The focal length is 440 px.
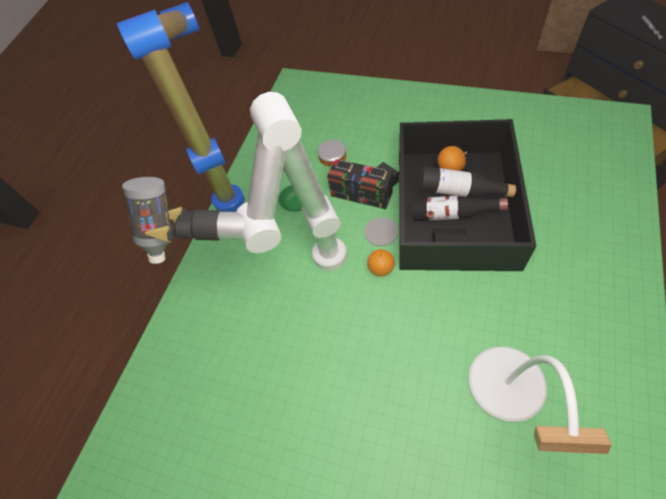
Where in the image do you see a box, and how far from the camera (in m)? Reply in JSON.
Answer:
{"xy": [360, 184], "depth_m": 1.172}

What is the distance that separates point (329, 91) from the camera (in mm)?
1510

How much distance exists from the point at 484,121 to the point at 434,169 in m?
0.257

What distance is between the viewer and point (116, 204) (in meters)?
2.274

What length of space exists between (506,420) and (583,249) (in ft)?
1.579

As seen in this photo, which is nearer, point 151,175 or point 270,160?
point 270,160

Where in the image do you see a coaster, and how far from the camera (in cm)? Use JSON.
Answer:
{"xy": [380, 231], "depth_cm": 118.9}

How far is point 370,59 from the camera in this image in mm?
2648

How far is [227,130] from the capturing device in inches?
97.01

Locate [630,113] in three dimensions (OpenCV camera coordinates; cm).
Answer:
(87.9, -40.2, 131.1)

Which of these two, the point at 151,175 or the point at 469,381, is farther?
the point at 151,175

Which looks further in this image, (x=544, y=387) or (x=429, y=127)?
(x=429, y=127)

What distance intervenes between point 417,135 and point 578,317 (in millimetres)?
623

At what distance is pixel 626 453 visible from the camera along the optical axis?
866mm

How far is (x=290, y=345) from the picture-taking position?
105.6 cm

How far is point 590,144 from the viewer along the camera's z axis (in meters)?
1.269

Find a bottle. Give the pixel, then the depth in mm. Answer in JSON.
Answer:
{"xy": [460, 184], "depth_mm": 1066}

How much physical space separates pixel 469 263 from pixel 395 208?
266 mm

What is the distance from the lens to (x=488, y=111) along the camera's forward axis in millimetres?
1378

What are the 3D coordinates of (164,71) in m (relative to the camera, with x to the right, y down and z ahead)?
(-0.344, -0.364, 0.906)
